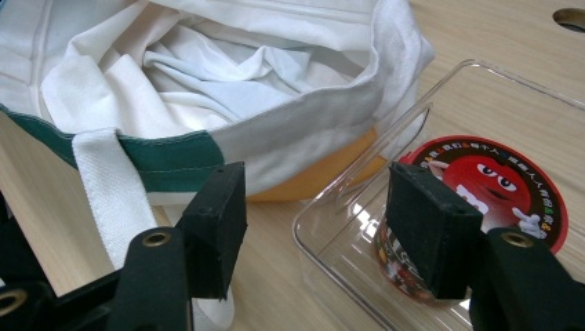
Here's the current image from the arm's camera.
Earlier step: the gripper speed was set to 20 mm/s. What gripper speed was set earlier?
20 mm/s
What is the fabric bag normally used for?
It is normally used for carrying and storing things.
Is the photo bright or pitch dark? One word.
Bright
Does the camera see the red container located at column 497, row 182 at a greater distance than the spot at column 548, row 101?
nope
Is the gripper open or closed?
The gripper is open.
